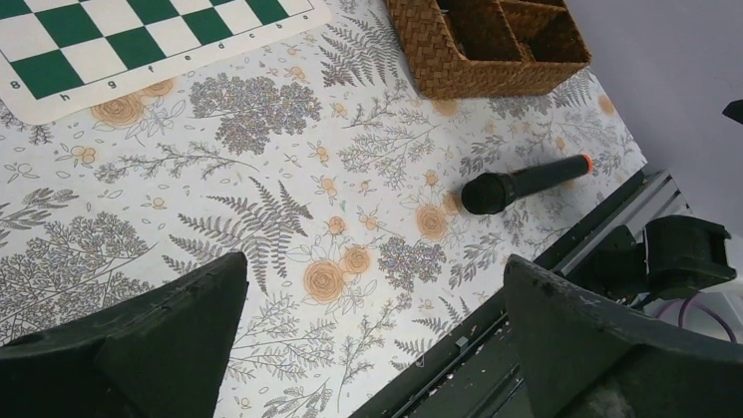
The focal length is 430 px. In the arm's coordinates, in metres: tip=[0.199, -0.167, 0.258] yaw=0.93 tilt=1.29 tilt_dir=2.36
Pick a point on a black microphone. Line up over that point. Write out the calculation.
Black microphone: pixel (492, 191)
Where the gripper would land: (238, 329)
Offset right in the image ≈ 0.250 m
Offset up in the image ≈ 0.160 m
Image right, in the arm's axes = (cos(yaw), sin(yaw)) = (cos(0.93), sin(0.93)) = (0.598, 0.802)
Image up, in the arm's axes = (-sin(yaw), cos(yaw)) = (-0.802, 0.598)
Move = offset right · image right + offset up · image up = 0.250 · (0.598, 0.802) + 0.160 · (-0.802, 0.598) = (0.021, 0.296) m
New position = tip + move = (0.199, -0.167) + (0.021, 0.296) = (0.220, 0.129) m
Length of the move = √(0.021² + 0.296²) = 0.297 m
Lined up before moving (within 0.02 m)? 0.297 ≥ 0.02, so no
